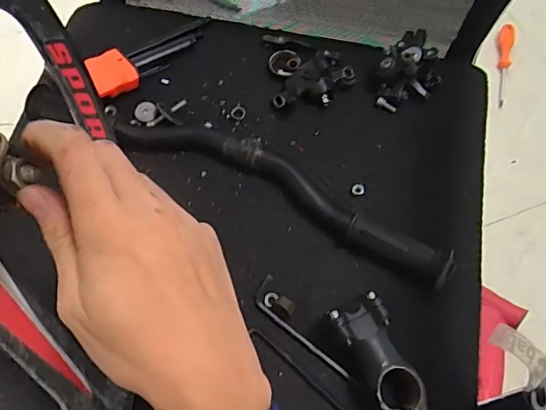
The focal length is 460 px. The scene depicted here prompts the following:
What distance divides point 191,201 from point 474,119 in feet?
0.95

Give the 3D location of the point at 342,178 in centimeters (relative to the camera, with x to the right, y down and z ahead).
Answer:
(6.5, -2.5, 42.8)

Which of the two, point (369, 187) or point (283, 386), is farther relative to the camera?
point (369, 187)

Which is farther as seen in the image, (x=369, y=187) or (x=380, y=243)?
(x=369, y=187)

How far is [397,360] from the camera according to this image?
32.7cm

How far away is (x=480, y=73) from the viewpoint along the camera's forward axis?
19.36 inches

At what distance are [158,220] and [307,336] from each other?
0.672 ft

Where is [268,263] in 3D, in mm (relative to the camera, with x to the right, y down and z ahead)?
(-4, 51, 399)

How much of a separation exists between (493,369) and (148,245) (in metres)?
0.54

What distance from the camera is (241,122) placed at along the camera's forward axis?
1.493ft

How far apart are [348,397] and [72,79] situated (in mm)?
343

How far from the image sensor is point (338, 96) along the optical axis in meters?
0.46

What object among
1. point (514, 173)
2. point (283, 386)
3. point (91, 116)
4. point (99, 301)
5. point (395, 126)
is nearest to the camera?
point (99, 301)

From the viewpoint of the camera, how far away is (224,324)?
217 millimetres

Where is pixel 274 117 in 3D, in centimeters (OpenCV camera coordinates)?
(0.2, -8.6, 45.5)

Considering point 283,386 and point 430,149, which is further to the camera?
point 430,149

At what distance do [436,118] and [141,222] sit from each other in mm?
337

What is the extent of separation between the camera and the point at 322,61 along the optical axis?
435 millimetres

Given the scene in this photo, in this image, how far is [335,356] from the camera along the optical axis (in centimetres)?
35.8

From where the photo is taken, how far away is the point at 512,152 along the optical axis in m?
0.93

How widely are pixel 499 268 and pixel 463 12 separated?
0.58 meters

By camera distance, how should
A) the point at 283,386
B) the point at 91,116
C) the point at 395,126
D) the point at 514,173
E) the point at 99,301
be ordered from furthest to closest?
1. the point at 514,173
2. the point at 395,126
3. the point at 91,116
4. the point at 283,386
5. the point at 99,301

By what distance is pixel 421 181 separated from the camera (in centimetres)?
42.3
